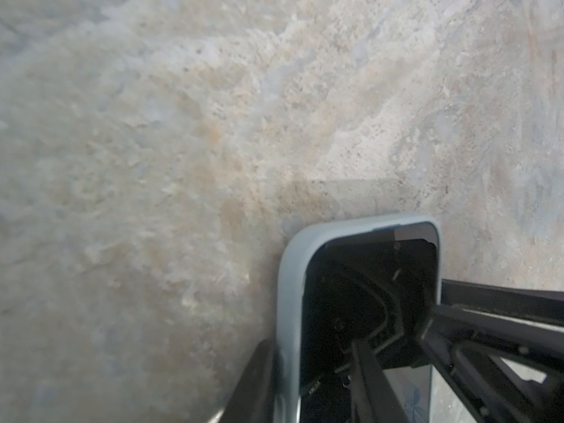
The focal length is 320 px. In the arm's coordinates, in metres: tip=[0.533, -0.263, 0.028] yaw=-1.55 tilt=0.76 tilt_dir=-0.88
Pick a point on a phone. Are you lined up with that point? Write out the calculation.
Phone: pixel (358, 286)
Spot straight below the gripper: (310, 358)
Gap right in the picture ~ 0.017 m
Gap up in the picture ~ 0.017 m
Picture right, in the arm's axes = (cos(yaw), sin(yaw)) = (cos(-1.55), sin(-1.55)) = (0.021, -1.000)
Picture up, in the arm's axes = (-sin(yaw), cos(yaw)) = (1.000, 0.021)
Move = gap right * picture right + gap up * picture up = 0.017 * (0.021, -1.000) + 0.017 * (1.000, 0.021) = (0.017, -0.017) m
Goal = tip + move = (0.533, -0.263) + (0.017, -0.017) = (0.550, -0.280) m
Distance to move = sqrt(0.017**2 + (-0.017)**2) = 0.024 m
Lined up (within 0.02 m)? 0.024 >= 0.02, so no
